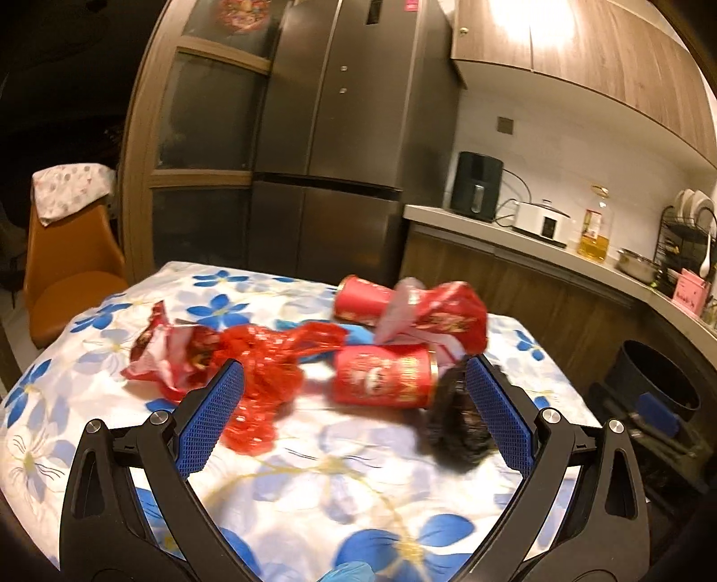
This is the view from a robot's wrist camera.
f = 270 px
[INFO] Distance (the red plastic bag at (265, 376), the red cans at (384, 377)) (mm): 94
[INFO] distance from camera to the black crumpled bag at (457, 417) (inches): 7
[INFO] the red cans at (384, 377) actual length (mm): 85
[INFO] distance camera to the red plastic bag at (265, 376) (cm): 19
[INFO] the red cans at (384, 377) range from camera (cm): 21
